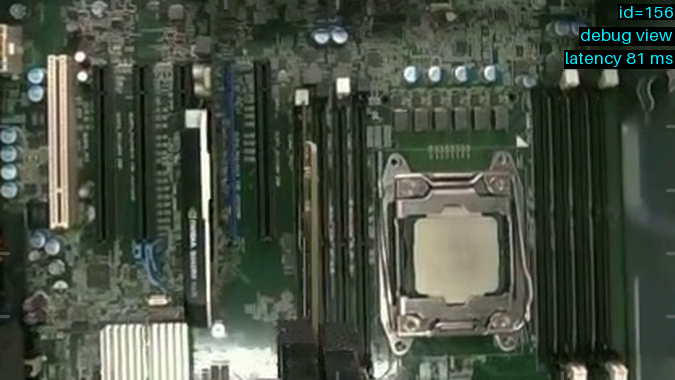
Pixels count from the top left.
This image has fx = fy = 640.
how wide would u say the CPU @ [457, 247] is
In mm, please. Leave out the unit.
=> 45
